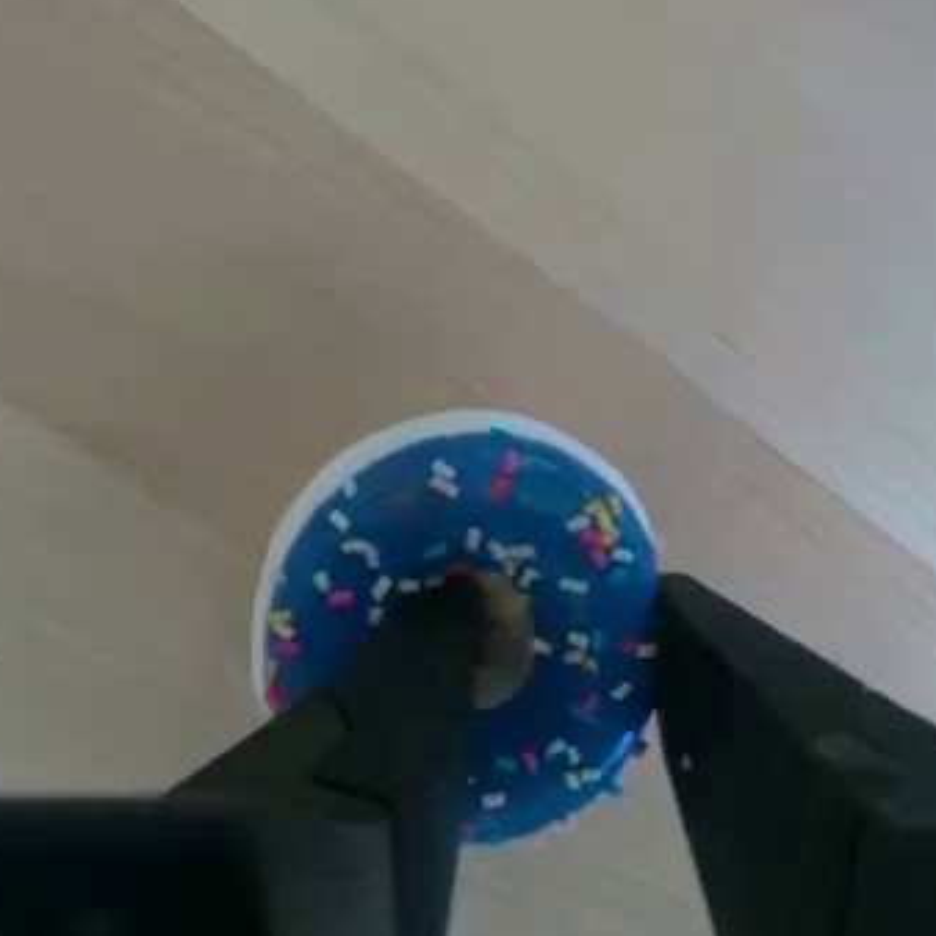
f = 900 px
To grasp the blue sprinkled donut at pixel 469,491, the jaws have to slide left.
